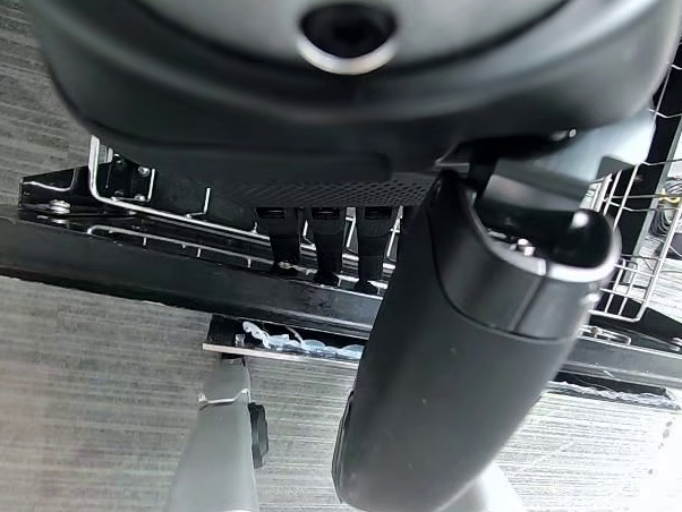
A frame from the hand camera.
(1) Can you see whether pixel (x=431, y=496) or pixel (x=661, y=45) is farther from the camera?
Solution: The farther one is pixel (x=431, y=496).
(2) Could you estimate how far pixel (x=467, y=184) is from the camera? (in metres)
Solution: Depth: 0.057 m.
(3) Could you work out the distance between pixel (x=431, y=496) and pixel (x=467, y=184)? (in metres)
Solution: approx 0.072 m
(4) how far away is pixel (x=31, y=508) from the camera in this shot
(in metres)
Solution: 0.658 m from the camera.
(5) Estimate the real-world distance between pixel (x=661, y=45) and pixel (x=31, y=508). (in metres)
Solution: Roughly 1.037 m.
